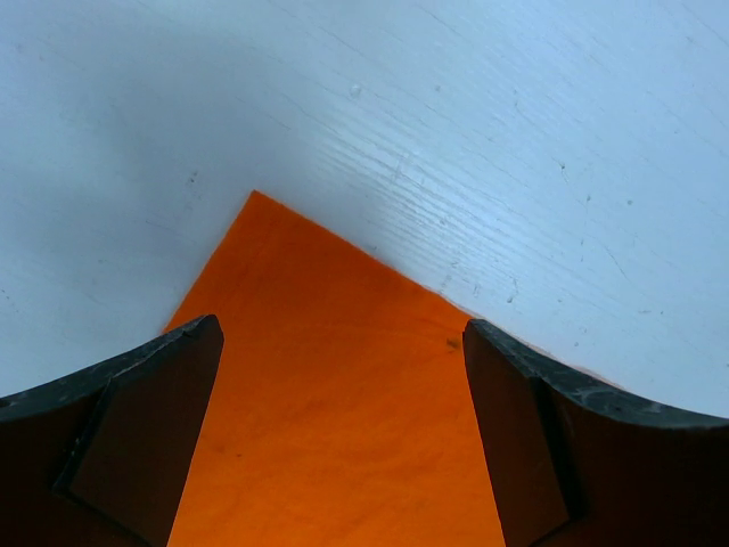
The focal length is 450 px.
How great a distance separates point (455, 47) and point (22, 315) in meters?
0.20

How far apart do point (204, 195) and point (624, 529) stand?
15.8 cm

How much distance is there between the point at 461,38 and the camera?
6.55 inches

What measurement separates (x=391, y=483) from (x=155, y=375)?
148mm

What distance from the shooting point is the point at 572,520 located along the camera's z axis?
2.98 inches

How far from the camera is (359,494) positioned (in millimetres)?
214

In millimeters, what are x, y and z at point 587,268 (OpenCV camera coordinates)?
(104, -4, 200)

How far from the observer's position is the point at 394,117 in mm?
171

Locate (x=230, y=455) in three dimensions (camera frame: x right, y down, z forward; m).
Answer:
(-0.056, 0.079, 0.199)

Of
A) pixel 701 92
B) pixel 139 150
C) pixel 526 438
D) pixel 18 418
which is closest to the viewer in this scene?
pixel 18 418

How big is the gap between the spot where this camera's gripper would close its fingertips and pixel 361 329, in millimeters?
43

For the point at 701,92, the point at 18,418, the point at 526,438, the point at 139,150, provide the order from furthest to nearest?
1. the point at 701,92
2. the point at 139,150
3. the point at 526,438
4. the point at 18,418

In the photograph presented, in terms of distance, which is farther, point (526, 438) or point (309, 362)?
point (309, 362)

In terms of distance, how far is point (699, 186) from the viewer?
0.20 metres

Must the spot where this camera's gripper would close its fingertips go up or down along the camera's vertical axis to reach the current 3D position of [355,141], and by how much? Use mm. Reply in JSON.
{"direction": "up", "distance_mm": 69}

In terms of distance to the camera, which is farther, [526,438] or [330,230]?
[330,230]

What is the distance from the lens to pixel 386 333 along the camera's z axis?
0.635 ft

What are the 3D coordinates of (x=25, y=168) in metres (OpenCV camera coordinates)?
(-0.118, -0.039, 0.158)

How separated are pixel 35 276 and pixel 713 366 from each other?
31.2 cm

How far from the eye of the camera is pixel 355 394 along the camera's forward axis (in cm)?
19.9

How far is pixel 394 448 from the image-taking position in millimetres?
209

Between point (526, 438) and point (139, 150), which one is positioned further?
point (139, 150)

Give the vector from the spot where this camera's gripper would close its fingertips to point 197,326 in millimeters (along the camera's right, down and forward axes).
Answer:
(-42, -2, -16)

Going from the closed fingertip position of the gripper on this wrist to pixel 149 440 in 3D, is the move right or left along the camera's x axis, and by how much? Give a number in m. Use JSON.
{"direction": "left", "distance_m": 0.042}

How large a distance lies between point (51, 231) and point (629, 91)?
0.23m

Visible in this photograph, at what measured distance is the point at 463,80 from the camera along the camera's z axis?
0.560 ft

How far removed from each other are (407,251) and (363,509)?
129 millimetres
